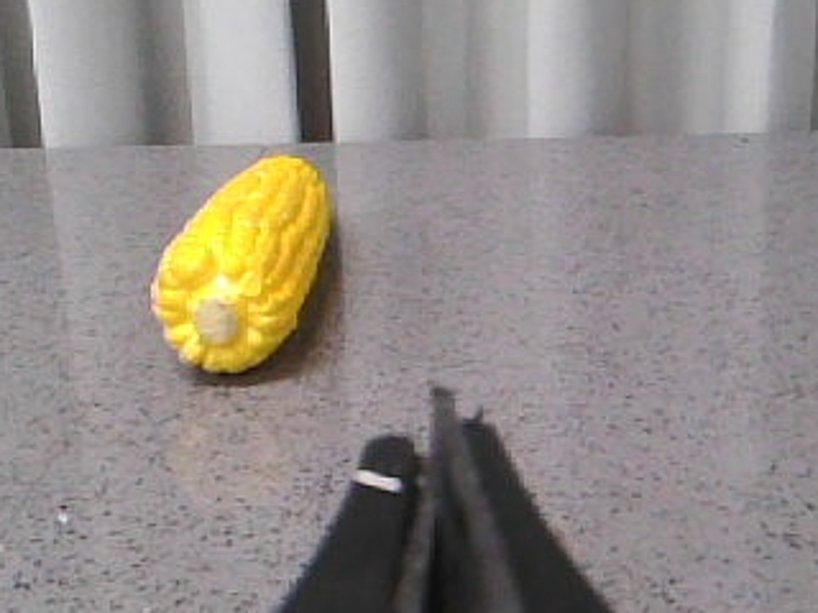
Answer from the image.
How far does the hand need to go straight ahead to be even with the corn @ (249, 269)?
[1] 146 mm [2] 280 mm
2
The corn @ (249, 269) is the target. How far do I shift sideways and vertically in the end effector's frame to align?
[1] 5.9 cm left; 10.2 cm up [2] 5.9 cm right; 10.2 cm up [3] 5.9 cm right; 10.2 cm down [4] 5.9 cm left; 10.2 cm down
4
